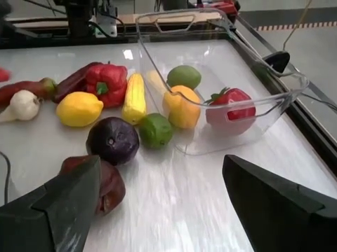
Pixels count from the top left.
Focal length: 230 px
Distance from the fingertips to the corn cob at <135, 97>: 26.4 cm.
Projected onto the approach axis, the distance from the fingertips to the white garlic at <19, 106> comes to 24.8 cm.
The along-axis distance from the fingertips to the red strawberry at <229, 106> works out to 15.2 cm.
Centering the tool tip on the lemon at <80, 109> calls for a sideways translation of 10.0 cm left.
